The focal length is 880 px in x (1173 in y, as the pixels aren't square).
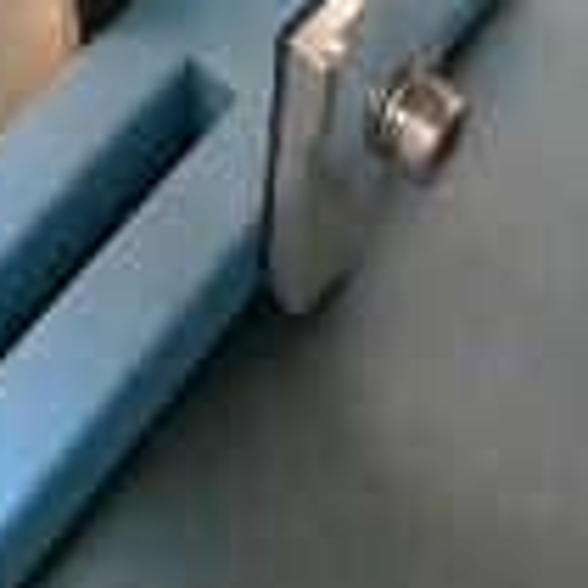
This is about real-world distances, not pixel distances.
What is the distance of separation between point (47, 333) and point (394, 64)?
0.058 m

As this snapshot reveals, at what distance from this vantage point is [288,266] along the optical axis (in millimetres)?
138

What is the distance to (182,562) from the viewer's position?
0.127m

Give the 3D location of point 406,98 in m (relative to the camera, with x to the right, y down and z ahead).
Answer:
(0.014, -0.019, 0.120)

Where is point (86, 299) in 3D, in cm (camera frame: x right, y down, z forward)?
(-3.2, 0.1, 13.1)

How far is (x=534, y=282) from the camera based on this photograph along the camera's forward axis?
152mm

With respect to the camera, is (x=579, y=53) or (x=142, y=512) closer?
(x=142, y=512)

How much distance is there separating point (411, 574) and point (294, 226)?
1.64 inches

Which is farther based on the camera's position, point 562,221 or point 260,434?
point 562,221

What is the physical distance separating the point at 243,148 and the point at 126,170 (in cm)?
2.1

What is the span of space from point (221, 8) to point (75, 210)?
3.9 centimetres

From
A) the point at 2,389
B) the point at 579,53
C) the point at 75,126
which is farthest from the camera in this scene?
the point at 579,53

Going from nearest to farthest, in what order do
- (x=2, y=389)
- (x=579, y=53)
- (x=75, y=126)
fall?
(x=2, y=389), (x=75, y=126), (x=579, y=53)

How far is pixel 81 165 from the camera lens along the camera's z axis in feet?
0.465

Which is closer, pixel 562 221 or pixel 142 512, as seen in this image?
pixel 142 512

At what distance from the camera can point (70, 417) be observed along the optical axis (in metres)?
0.123

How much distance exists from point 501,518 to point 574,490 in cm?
1.2

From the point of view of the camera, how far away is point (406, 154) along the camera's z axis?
0.120 meters

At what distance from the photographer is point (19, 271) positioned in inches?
5.40

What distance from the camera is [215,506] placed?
5.18 inches

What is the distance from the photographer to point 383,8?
0.117 m

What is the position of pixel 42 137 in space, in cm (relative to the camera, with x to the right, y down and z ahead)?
(-4.2, -2.0, 14.3)

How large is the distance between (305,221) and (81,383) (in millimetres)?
37
